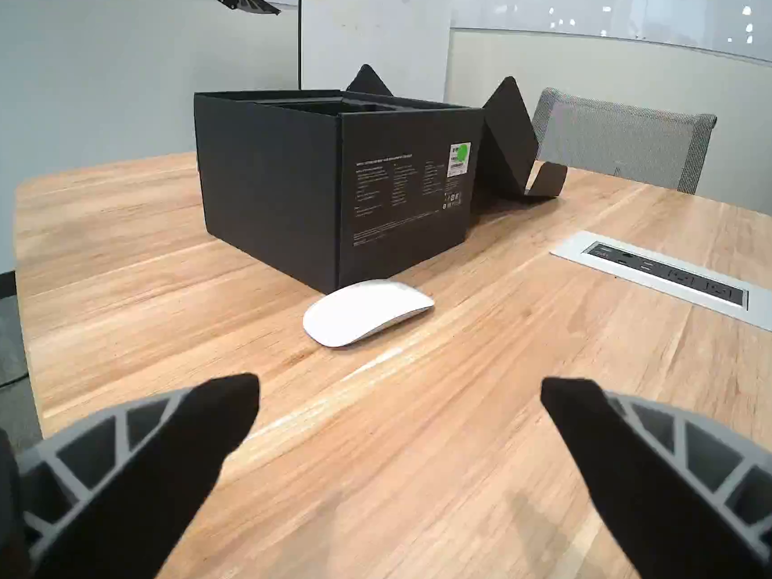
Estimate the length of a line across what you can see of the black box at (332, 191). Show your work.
Real span ≈ 29.5 cm
Edge pixels: (201, 191), (471, 191)
Apparent span = 471 − 201 = 270 px
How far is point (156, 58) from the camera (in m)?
1.87
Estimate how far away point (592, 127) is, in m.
1.08
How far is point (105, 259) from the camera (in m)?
0.41
